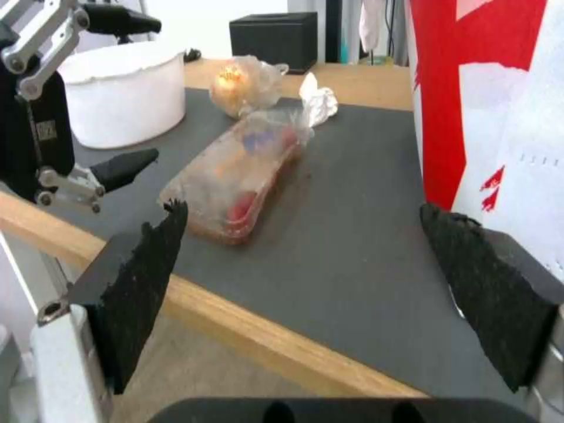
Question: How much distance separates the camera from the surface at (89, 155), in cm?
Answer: About 45 cm

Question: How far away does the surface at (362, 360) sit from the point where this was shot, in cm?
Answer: About 20 cm

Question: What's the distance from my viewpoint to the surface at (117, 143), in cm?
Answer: About 46 cm

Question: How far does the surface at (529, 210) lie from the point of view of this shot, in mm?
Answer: About 168 mm

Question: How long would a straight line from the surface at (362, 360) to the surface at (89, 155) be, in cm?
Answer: About 47 cm

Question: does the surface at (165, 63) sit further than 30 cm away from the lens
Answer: Yep

